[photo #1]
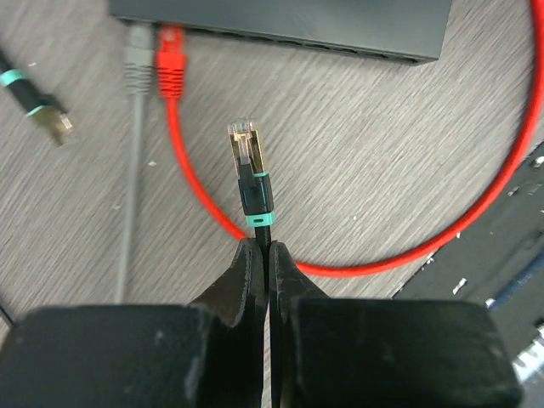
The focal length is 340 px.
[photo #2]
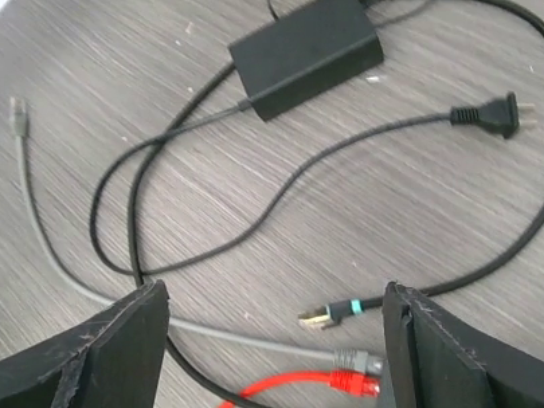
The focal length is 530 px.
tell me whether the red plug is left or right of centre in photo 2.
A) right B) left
A)
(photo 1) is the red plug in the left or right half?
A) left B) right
A)
